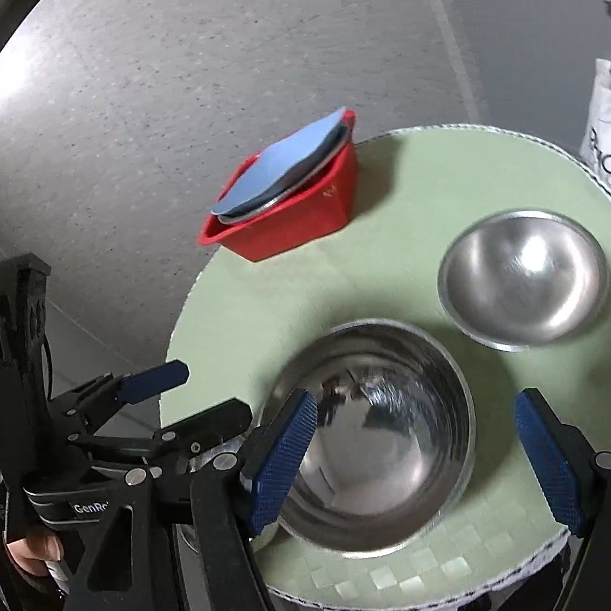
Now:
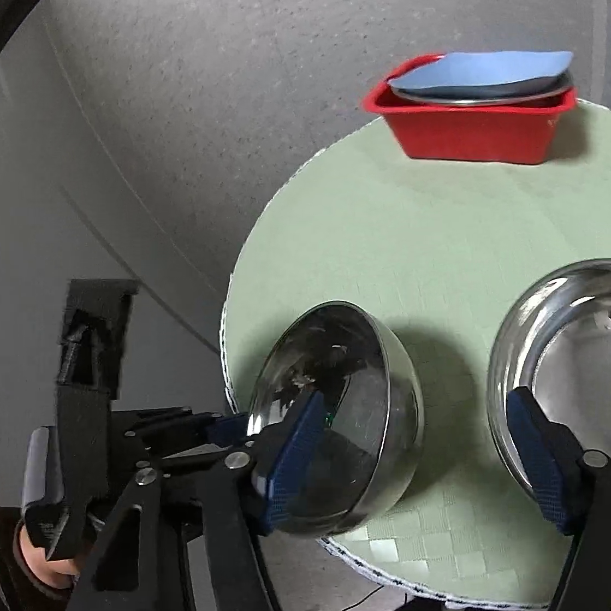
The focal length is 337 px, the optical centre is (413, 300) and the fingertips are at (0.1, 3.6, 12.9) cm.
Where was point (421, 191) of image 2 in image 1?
[261, 293]
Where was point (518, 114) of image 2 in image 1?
[298, 202]
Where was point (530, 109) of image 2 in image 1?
[306, 192]
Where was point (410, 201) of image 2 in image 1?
[257, 304]
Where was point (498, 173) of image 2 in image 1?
[314, 251]
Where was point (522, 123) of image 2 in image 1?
[312, 202]
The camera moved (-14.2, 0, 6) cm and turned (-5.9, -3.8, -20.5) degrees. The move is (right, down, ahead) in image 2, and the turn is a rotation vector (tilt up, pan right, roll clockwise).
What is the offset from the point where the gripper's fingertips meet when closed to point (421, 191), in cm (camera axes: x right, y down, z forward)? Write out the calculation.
Match in image 1: (261, 293)
Lens distortion: too large to triangulate
Depth ~ 30.8 cm
Right of the camera ~ 0.7 cm
Down from the camera ~ -10.3 cm
Offset = (right, down, depth) - fingertips = (0.7, -10.3, 30.8) - (0.1, 3.6, 12.9) = (0.6, -13.9, 17.9) cm
Would the fingertips close on that exact spot? no
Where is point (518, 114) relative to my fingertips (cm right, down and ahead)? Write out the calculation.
Match in image 1: (298, 202)
Lens distortion: too large to triangulate
Depth ~ 26.4 cm
Right of the camera ~ 9.7 cm
Down from the camera ~ -17.1 cm
Offset = (right, down, depth) - fingertips = (9.7, -17.1, 26.4) - (0.1, 3.6, 12.9) = (9.6, -20.7, 13.5) cm
Would the fingertips close on that exact spot? no
